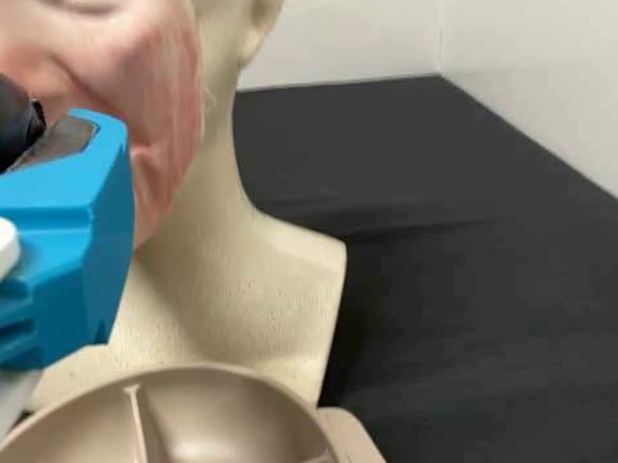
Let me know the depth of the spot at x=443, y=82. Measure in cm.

Looks like 87.3 centimetres.

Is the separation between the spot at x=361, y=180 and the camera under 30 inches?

Yes

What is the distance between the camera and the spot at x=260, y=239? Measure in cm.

It's roughly 34.3 centimetres from the lens.

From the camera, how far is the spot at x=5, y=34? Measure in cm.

About 18.5 centimetres.

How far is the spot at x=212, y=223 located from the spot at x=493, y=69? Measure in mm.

My estimate is 565 millimetres.

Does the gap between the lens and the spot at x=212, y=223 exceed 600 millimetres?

No

